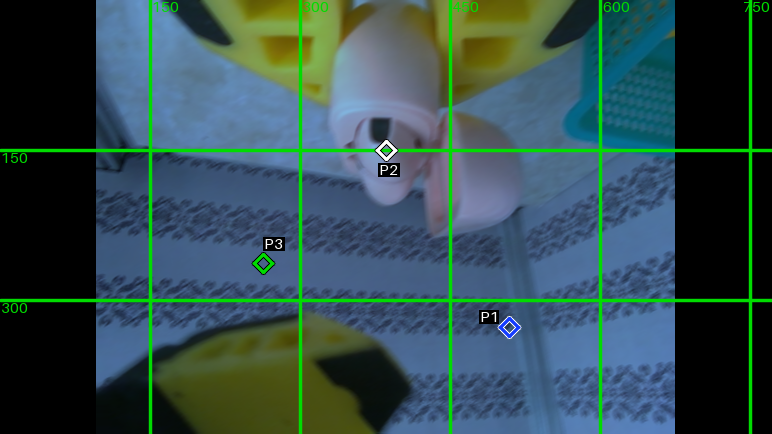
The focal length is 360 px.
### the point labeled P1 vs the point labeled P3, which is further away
The point labeled P1.

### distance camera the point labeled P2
6.0 centimeters.

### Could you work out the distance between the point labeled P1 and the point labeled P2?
69.2 centimeters.

